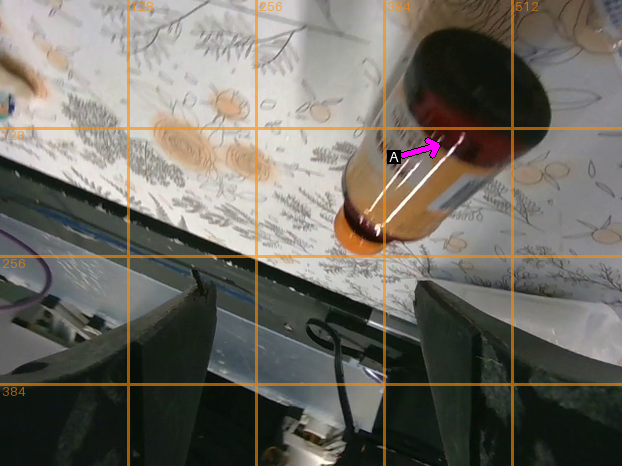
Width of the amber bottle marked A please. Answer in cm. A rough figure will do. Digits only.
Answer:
4
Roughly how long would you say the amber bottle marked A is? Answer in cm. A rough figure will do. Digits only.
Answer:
7
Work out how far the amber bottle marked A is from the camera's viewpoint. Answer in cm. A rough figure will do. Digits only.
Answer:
12
